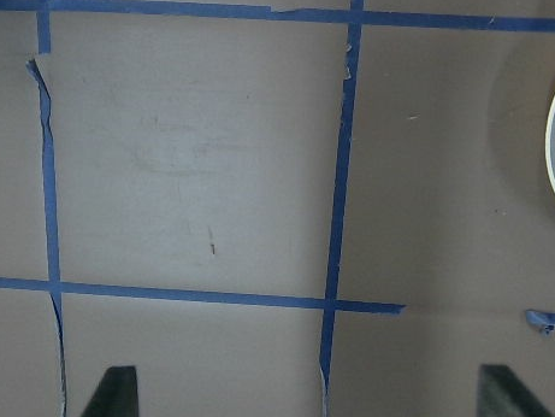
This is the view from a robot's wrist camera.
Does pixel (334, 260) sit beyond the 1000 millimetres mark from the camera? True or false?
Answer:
false
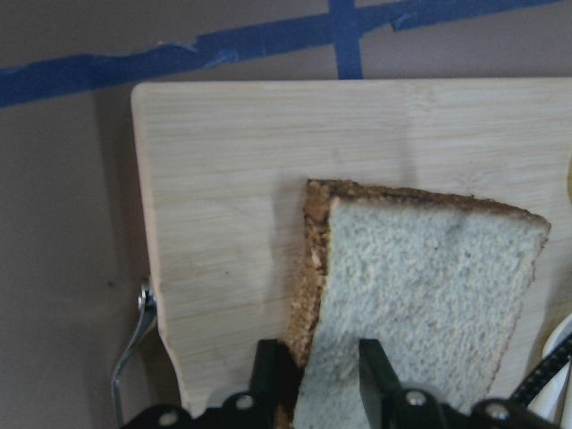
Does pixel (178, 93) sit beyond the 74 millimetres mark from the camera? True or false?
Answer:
true
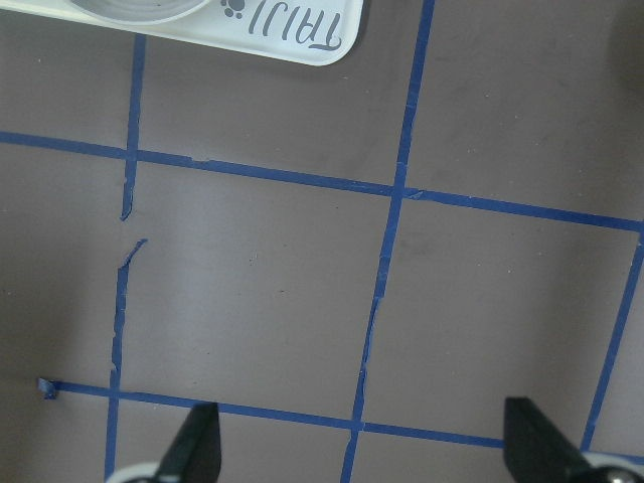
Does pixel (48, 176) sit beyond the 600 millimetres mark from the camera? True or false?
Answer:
false
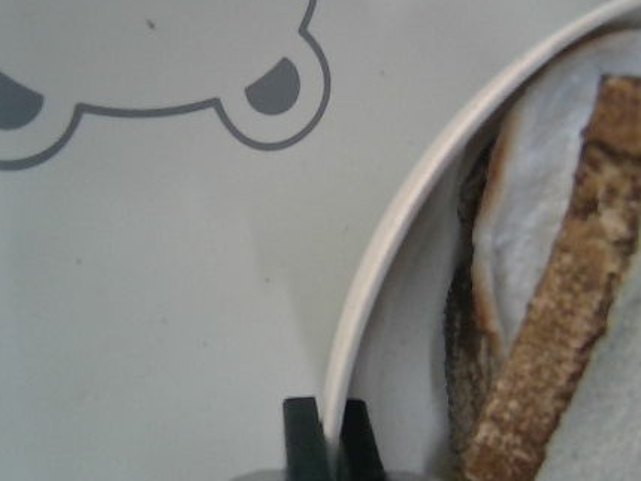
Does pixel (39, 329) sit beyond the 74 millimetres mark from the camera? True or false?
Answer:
true
